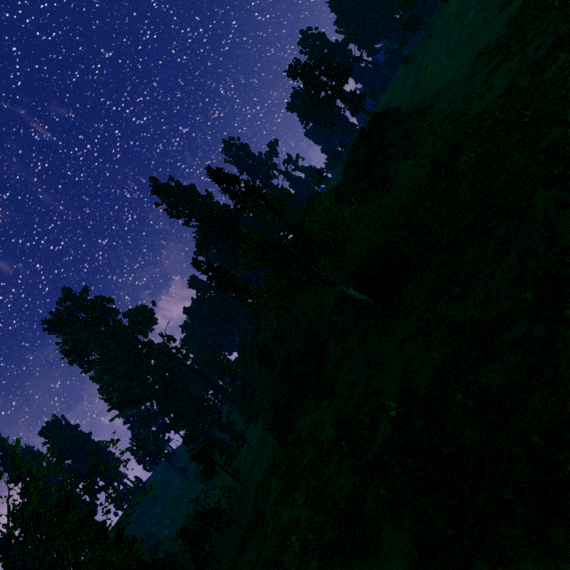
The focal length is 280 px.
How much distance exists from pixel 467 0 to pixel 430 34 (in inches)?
730

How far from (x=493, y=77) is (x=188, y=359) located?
7292cm

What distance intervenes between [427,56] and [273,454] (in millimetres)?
69076

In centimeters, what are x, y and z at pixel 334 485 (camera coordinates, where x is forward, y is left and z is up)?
(1234, -214, -869)

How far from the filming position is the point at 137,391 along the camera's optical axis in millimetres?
78500

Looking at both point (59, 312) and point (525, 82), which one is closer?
point (525, 82)

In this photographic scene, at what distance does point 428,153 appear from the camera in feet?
79.9

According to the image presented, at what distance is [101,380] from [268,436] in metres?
55.6

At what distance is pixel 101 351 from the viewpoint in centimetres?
6981

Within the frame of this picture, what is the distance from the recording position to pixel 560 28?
53.5 ft

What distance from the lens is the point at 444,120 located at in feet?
80.4

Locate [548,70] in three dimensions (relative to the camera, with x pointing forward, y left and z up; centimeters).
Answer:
(1432, -1322, 1076)

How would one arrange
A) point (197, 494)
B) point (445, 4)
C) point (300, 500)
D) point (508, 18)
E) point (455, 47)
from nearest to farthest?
point (300, 500) < point (508, 18) < point (455, 47) < point (445, 4) < point (197, 494)

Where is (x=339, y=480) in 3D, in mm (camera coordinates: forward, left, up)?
(12117, -2329, -8312)

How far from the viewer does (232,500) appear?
2162 inches

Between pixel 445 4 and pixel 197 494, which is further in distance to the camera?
pixel 197 494

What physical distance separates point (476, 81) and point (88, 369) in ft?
323

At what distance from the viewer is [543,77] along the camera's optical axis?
47.1 ft

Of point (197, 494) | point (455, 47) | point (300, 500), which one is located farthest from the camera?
point (197, 494)

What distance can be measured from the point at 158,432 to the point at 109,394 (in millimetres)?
16404

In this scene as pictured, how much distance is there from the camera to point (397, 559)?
6797mm

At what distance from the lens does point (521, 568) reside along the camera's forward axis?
14.4 ft

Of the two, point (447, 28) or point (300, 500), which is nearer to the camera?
point (300, 500)
